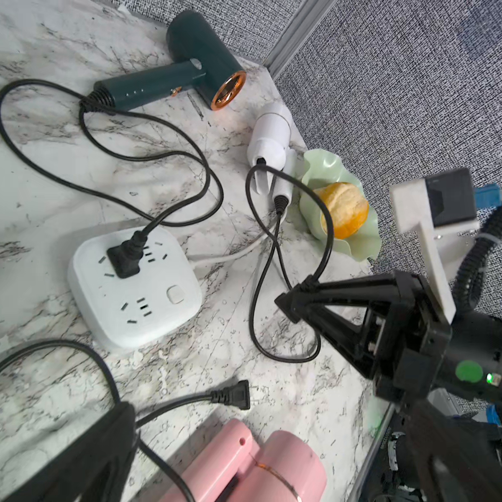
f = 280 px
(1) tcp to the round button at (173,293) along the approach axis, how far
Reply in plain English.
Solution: 15.8 centimetres from the fingertips.
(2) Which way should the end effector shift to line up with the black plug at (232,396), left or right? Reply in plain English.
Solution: Left, I think.
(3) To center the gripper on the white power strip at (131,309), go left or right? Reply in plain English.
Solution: From what I can see, left.
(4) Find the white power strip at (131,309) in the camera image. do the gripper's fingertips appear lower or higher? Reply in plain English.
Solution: In the camera image, the gripper's fingertips appear lower than the white power strip at (131,309).
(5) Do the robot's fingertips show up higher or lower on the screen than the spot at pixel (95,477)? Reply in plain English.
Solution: The robot's fingertips are higher in the picture.
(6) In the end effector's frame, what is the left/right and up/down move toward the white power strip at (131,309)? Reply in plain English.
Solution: Go 11.4 centimetres to the left and 5.6 centimetres down.
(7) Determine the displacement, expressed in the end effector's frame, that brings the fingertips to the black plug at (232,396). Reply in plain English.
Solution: The TCP reaches the black plug at (232,396) after a tool-frame translation of 3.5 centimetres to the left, 15.6 centimetres down and 12.9 centimetres forward.
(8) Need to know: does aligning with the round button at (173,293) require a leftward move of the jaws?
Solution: Yep.
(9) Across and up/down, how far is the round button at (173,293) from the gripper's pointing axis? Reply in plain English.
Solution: The sideways and vertical offset from the gripper's axis to the round button at (173,293) is 8.8 centimetres to the left and 6.1 centimetres down.
